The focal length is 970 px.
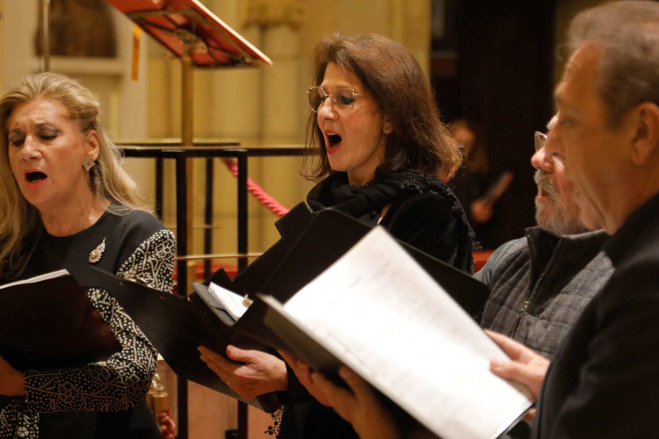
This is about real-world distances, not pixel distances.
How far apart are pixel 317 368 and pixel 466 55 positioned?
6824mm

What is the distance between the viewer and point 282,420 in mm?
2226

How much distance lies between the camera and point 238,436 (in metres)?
3.54

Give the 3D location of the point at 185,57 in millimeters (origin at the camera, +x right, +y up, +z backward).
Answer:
(-668, 750, -4495)

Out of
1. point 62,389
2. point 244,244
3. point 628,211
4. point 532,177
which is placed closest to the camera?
point 628,211

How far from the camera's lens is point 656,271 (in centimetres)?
117

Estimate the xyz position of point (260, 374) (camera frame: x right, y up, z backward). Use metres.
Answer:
(-0.14, -0.32, -2.01)

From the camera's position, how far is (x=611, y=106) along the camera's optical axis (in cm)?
125

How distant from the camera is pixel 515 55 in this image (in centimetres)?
801

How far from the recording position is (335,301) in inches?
49.7

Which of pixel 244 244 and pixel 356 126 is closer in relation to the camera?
pixel 356 126

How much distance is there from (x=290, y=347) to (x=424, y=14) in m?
5.80

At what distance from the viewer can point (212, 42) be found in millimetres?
4389

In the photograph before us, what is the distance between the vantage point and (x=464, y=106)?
7.98m

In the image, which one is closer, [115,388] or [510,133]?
[115,388]

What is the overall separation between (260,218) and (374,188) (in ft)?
14.4

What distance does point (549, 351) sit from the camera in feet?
5.84

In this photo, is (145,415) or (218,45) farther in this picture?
(218,45)

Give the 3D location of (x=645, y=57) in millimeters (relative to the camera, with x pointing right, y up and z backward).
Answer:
(401, 206, -1232)

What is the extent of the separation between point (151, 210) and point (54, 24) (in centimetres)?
398

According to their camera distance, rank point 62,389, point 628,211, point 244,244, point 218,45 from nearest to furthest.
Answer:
point 628,211 < point 62,389 < point 244,244 < point 218,45

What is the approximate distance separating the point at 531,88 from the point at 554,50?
0.39 m

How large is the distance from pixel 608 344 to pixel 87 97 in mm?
1787
